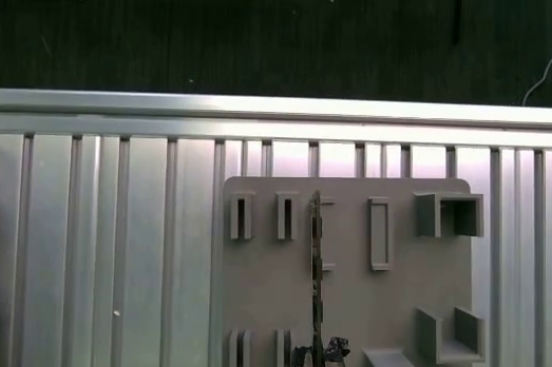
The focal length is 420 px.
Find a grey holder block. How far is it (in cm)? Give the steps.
Pixel: (463, 346)
Edge pixels: (416, 337), (485, 333)
Span in the image = sqrt((485 - 416)**2 + (337 - 333)**2) = 69 px
Physical span ~ 5.2 cm
Depth = focal length * physical span / span in the image = 420 * 5.2 / 69 = 31.7 cm
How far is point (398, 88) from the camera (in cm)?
118.5
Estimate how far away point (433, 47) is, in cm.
120.2
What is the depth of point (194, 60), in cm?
115.9
